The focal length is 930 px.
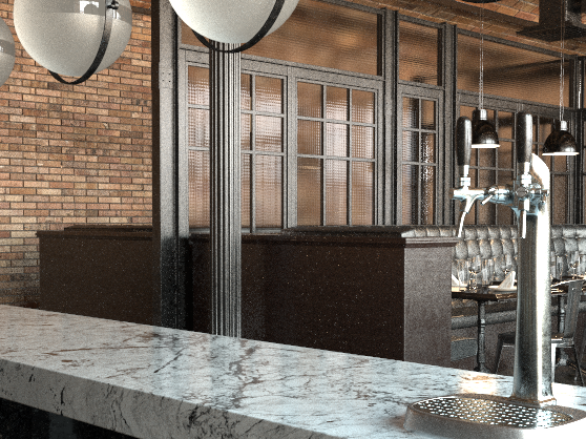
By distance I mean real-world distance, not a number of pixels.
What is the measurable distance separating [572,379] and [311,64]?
10.7 ft

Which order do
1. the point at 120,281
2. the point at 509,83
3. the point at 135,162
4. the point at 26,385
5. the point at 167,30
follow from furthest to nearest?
the point at 135,162, the point at 509,83, the point at 120,281, the point at 167,30, the point at 26,385

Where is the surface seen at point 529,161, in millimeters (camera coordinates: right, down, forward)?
(378, -93, 1485)

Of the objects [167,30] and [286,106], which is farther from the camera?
[286,106]

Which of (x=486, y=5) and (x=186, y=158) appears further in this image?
(x=486, y=5)

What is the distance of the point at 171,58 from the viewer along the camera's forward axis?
661cm

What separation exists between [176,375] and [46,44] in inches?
42.9

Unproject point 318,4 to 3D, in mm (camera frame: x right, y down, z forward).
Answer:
(210, -1738, 7621)

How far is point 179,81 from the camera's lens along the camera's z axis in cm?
660

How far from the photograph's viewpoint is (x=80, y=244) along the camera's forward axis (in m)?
7.66

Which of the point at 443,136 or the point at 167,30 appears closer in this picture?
the point at 167,30

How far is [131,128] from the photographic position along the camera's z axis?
10333mm

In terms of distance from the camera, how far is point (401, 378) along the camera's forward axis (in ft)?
6.76

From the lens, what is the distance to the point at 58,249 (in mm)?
7915

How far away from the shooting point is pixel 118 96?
10.2 metres

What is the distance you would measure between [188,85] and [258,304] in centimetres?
173

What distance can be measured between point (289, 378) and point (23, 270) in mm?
7851

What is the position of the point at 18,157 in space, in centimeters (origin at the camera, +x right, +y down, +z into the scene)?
(-274, -62, 940)

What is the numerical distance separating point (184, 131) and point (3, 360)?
4.41 metres

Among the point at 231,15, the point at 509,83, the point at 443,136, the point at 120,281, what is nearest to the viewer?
the point at 231,15

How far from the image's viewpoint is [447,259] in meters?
5.43

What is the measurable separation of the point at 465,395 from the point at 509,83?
8250 millimetres

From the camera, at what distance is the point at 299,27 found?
7.48m
